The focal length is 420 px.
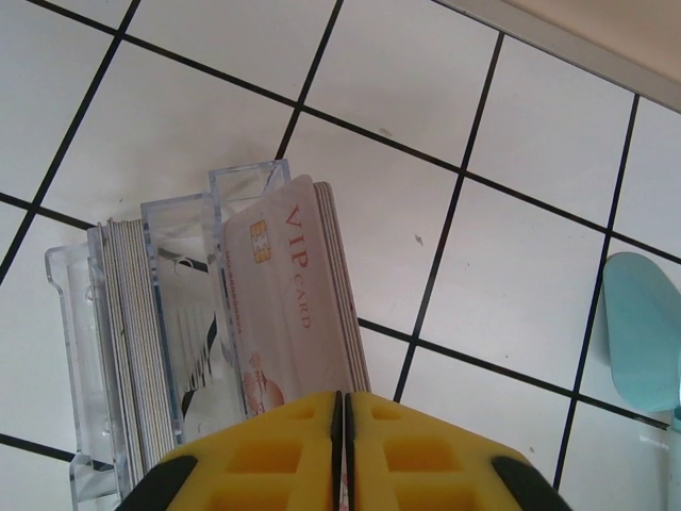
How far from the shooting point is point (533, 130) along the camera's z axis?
25.4 cm

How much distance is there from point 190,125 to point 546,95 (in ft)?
0.696

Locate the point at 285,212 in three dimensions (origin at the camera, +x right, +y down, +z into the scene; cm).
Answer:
(-1.4, -1.2, 10.8)

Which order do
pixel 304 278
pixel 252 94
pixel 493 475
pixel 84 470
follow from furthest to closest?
pixel 252 94
pixel 84 470
pixel 304 278
pixel 493 475

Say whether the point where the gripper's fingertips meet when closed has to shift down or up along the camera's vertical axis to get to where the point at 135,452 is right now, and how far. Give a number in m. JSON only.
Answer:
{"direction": "down", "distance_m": 0.024}

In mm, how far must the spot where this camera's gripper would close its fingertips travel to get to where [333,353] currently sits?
13

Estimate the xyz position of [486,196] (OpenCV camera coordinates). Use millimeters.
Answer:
(86, -35, 242)

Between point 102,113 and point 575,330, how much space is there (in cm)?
28.1

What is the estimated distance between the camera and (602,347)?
0.788 feet

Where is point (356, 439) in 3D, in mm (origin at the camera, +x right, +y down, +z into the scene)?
(3, 30, 69)

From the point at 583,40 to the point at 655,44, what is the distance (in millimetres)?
46

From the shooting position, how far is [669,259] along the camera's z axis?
0.846ft

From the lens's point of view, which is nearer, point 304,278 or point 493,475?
point 493,475

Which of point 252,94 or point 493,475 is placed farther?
point 252,94

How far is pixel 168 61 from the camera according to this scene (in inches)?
8.69

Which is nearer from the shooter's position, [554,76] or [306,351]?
[306,351]

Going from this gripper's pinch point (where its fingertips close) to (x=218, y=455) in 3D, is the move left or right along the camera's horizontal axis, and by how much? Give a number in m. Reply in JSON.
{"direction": "left", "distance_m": 0.020}

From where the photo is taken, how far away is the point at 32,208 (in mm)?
199

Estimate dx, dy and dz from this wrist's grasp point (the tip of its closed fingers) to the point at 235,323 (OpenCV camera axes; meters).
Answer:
(-0.034, -0.014, 0.038)

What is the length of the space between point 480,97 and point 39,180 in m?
0.242

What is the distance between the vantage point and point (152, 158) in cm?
21.2

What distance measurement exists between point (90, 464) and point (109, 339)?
0.315 feet

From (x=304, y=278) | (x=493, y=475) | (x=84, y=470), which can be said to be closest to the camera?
(x=493, y=475)

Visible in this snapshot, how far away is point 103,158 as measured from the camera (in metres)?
0.208

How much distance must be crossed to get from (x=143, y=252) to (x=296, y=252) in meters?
0.058

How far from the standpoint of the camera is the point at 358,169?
0.231 metres

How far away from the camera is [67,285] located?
197 mm
